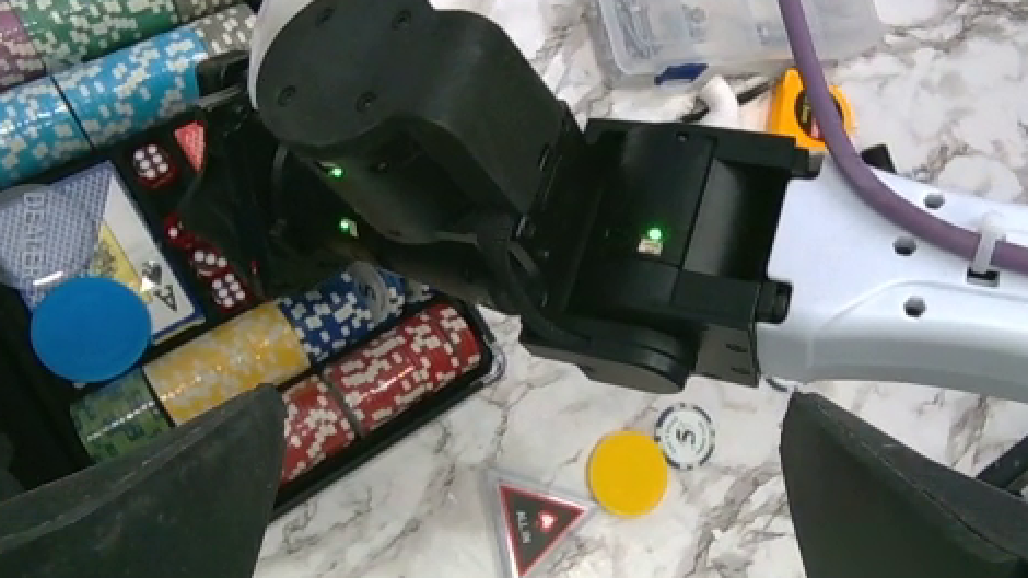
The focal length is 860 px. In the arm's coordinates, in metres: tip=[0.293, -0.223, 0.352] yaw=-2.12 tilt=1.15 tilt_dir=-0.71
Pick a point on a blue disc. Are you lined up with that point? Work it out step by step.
Blue disc: pixel (92, 327)
Spot straight below the gripper: (339, 486)
Offset right in the picture ≈ -0.121 m
Offset up in the picture ≈ 0.069 m
Picture right, in the arm's axes = (cos(yaw), sin(yaw)) = (cos(-2.12), sin(-2.12)) = (-0.522, -0.853)
Picture up, in the arm's axes = (-sin(yaw), cos(yaw)) = (0.853, -0.522)
Move = offset right × picture right + offset up × picture up = -0.121 × (-0.522, -0.853) + 0.069 × (0.853, -0.522) = (0.122, 0.067) m
New position = tip + move = (0.293, -0.223) + (0.122, 0.067) = (0.415, -0.156) m
Length of the move = √(0.122² + 0.067²) = 0.139 m
Lined up (within 0.02 m)? 0.139 ≥ 0.02, so no
